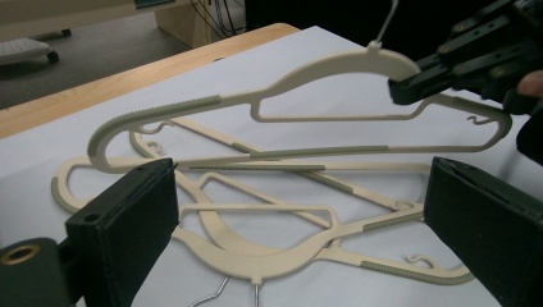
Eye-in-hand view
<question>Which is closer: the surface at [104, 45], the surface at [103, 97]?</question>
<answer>the surface at [103, 97]</answer>
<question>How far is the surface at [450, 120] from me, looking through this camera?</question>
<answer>~409 millimetres</answer>
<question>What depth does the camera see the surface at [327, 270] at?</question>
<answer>~238 millimetres</answer>
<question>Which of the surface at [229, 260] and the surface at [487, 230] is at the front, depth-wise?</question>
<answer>the surface at [487, 230]</answer>
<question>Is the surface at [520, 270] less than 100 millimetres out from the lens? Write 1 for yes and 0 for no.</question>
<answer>1</answer>
